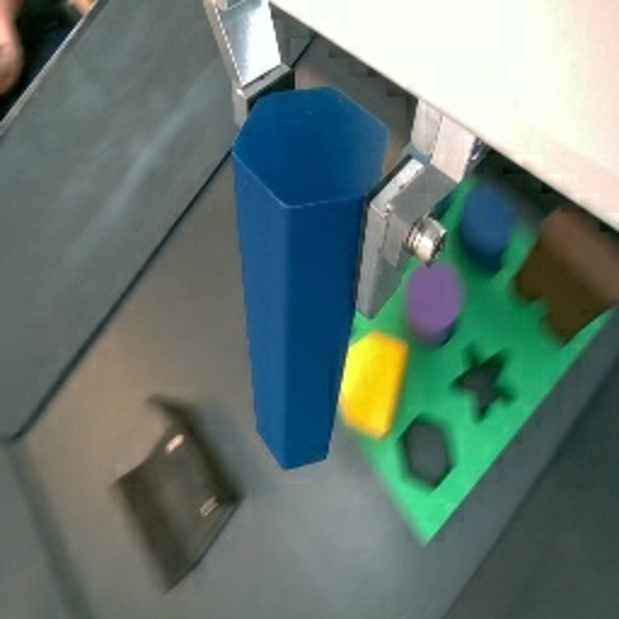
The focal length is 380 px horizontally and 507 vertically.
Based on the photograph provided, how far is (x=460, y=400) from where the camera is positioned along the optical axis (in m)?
0.36

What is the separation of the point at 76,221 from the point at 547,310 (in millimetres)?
571

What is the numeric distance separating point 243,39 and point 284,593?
415mm

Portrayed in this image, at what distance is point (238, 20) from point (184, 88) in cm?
45.6

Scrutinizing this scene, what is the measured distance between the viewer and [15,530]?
48.7 cm

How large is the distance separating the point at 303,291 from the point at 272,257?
1.4 centimetres

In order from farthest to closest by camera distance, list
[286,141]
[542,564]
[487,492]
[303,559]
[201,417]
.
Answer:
[201,417]
[303,559]
[487,492]
[542,564]
[286,141]

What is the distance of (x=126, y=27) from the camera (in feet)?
1.62

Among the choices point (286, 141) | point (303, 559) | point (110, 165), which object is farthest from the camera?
point (110, 165)

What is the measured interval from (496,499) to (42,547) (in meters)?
0.55

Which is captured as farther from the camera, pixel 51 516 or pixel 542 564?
pixel 51 516

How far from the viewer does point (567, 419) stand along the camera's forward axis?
0.38m

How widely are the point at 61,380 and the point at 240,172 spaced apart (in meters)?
0.56

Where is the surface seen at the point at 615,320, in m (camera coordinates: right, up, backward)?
(0.321, -0.008, -0.384)

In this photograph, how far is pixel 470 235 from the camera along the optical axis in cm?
34.6

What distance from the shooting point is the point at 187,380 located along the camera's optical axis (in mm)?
497

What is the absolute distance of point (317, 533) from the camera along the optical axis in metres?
0.41

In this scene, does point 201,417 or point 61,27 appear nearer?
point 201,417

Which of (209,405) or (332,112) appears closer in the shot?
(332,112)

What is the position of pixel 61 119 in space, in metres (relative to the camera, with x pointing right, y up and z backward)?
(-0.317, 0.187, -0.491)

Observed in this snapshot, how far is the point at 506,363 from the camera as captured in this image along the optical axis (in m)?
0.36

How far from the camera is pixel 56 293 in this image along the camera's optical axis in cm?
52.4

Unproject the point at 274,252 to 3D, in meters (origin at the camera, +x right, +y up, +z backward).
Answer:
(-0.009, 0.013, -0.115)
